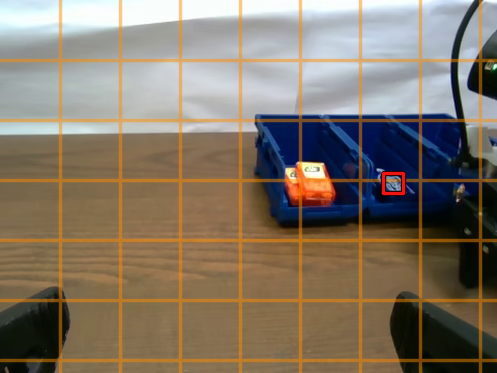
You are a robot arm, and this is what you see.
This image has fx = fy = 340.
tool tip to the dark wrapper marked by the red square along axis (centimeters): 30.5
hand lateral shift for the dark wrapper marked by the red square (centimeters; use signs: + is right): +18.8
